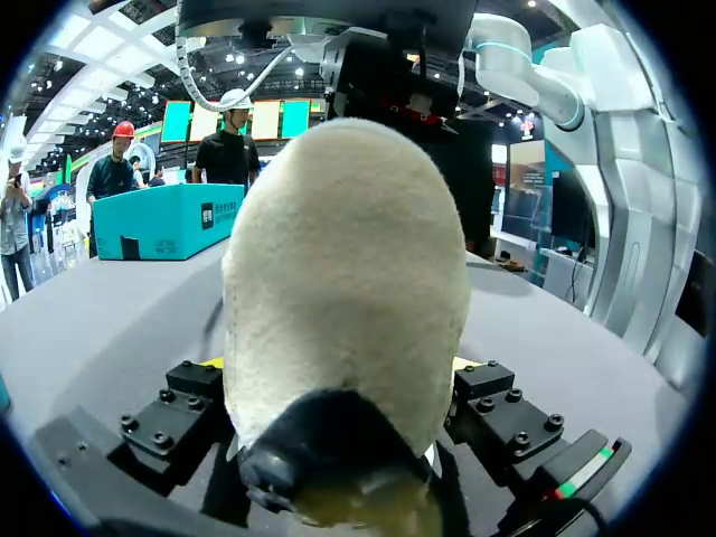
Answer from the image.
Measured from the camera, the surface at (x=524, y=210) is 341 centimeters away.
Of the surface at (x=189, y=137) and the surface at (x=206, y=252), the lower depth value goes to the surface at (x=206, y=252).
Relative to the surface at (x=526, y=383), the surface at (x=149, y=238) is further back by 21 centimeters.
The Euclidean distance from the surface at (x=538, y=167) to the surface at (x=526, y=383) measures 459 centimeters.
